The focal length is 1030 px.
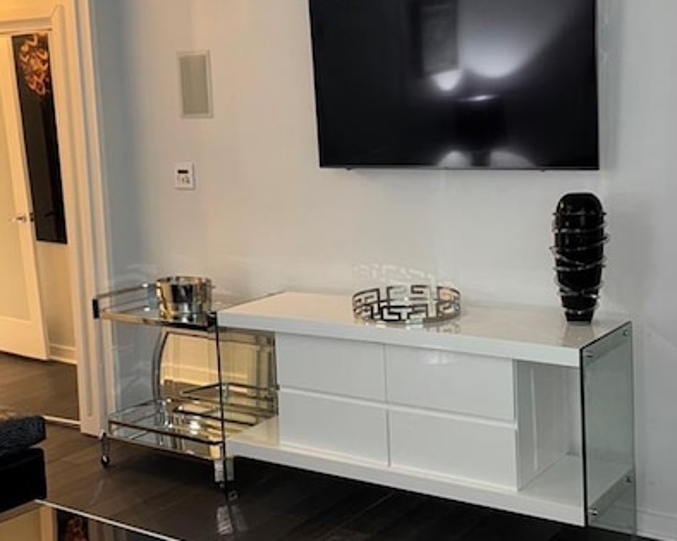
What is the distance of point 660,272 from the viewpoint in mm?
3260

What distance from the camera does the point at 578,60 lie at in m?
3.24

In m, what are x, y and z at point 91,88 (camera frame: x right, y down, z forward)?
(-1.07, -0.79, 4.51)

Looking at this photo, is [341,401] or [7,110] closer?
[341,401]

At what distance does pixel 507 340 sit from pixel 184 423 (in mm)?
1731

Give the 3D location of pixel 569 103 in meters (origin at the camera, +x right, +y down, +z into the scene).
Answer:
(0.74, -0.54, 3.28)

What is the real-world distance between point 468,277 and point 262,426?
99 cm

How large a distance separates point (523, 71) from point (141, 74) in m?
1.92

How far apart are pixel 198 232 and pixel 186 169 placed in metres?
0.28

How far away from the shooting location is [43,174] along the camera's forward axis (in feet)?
18.0

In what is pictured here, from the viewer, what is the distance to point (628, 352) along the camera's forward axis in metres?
3.31

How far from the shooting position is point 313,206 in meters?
4.10

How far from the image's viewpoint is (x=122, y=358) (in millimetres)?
4744

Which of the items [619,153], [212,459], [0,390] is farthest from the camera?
[0,390]

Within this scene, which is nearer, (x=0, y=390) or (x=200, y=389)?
(x=200, y=389)

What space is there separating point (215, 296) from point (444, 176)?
127 centimetres

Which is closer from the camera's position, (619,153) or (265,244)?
(619,153)

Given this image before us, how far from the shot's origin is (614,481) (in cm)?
324

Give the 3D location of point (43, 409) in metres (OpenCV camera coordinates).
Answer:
(-1.44, 0.68, 5.14)

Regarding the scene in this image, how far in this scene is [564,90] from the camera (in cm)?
328

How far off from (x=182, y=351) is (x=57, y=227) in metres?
1.32

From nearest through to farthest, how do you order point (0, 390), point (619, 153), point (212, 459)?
point (619, 153), point (212, 459), point (0, 390)

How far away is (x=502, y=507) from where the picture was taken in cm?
323
